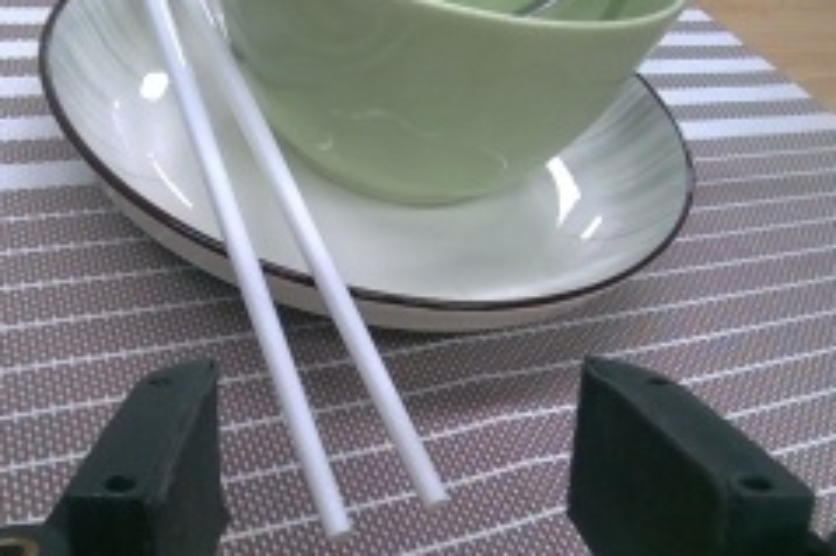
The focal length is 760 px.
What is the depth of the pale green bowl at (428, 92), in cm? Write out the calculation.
Actual size ≈ 8.9 cm
Edges: (250, 78), (627, 78)
Apparent size = 627 − 250 = 377 px
Distance = focal length × actual size ÷ apparent size = 760 × 8.9 ÷ 377 = 17.9 cm
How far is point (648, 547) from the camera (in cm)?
8.5
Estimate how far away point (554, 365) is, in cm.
19.6
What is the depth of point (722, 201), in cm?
26.0
